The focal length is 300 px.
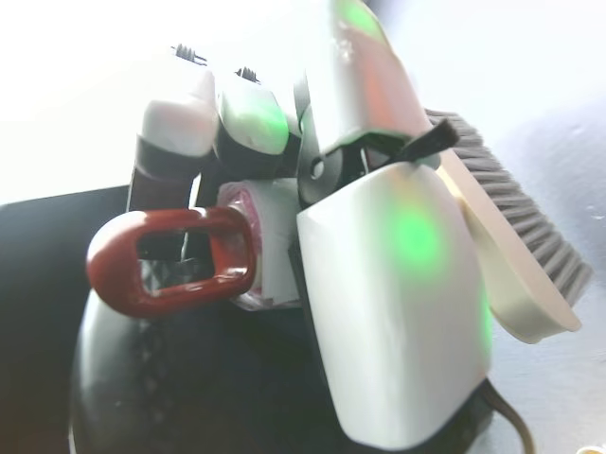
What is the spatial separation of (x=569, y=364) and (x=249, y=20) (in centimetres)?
44.6

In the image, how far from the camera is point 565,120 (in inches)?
7.51

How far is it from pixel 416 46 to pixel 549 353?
31.5 cm

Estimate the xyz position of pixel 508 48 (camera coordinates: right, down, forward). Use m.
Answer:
(0.152, -0.145, 0.212)

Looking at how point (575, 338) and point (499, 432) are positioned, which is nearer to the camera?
point (575, 338)

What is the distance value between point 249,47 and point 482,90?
0.251 m

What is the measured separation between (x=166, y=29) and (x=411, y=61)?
0.841ft

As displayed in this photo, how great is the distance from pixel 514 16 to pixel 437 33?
0.077m

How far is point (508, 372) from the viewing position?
294 millimetres

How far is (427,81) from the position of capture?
29.6 cm

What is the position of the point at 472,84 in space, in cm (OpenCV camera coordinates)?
(14.4, -13.6, 25.0)

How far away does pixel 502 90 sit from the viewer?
226 mm

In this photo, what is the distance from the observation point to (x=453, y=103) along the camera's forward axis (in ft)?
0.898

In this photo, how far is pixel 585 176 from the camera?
0.189 metres

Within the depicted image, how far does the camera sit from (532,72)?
0.661 ft

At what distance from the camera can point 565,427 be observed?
0.247 m

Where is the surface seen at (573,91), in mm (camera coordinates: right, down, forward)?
(173, -98, 182)

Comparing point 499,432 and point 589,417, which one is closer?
point 589,417

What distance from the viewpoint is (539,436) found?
274mm

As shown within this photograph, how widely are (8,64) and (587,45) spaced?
475mm
